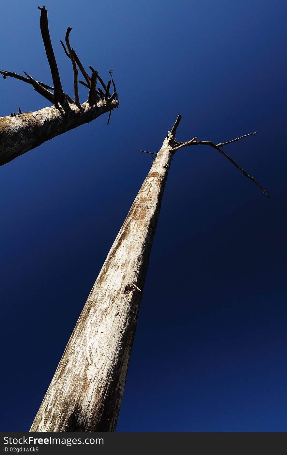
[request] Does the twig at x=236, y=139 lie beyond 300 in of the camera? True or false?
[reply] False
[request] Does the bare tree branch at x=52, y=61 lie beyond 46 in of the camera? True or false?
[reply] True
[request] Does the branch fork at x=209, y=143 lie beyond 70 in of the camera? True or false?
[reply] True
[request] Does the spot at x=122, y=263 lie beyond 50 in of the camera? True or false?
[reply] True
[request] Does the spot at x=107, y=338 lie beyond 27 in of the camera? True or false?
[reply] True
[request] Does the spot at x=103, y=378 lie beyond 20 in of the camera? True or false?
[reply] True
